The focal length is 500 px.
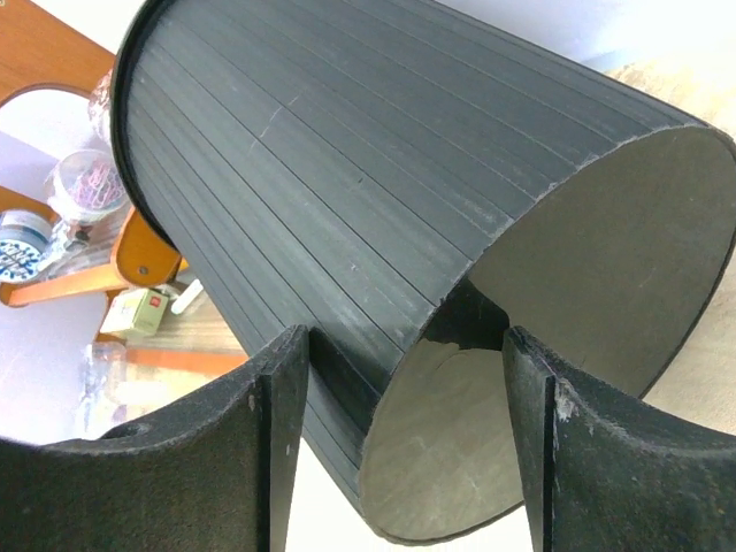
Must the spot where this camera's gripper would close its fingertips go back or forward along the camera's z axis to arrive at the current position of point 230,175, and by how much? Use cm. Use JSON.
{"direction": "forward", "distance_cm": 3.4}

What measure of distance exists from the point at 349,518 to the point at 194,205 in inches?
9.76

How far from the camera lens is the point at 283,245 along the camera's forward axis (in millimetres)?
158

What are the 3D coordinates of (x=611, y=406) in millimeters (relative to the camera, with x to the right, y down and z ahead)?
(42, 23, 82)

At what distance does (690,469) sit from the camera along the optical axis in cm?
4.5

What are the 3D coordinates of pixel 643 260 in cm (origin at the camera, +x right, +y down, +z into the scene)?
(9.0, -0.5, 15.4)

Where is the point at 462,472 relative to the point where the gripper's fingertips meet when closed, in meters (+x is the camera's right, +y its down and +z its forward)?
(0.021, 0.052, 0.024)

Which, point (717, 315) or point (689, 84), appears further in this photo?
point (689, 84)

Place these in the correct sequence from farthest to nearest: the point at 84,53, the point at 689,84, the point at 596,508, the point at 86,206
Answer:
the point at 86,206 > the point at 84,53 > the point at 689,84 > the point at 596,508

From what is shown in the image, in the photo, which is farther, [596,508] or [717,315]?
[717,315]

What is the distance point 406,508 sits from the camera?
0.162m

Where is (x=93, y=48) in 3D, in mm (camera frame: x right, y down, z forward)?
(-187, -156, 358)

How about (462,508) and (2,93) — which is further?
(2,93)

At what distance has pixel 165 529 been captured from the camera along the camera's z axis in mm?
64

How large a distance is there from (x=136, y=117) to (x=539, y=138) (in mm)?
209

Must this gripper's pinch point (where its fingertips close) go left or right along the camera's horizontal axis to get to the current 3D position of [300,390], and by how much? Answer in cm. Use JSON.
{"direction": "left", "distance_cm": 3.0}

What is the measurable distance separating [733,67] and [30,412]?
3.004 feet

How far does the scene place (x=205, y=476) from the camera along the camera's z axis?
2.77 inches

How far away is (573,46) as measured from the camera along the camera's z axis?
350mm

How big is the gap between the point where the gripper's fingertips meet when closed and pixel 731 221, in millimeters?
122

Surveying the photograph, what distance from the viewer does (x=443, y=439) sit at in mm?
155

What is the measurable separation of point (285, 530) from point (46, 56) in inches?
13.97

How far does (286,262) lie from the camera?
156mm

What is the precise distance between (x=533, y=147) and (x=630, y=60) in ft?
0.869

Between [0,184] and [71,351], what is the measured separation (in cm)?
26.2

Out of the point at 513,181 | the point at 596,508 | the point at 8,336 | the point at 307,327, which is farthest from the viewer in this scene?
the point at 8,336

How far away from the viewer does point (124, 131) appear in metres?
0.272
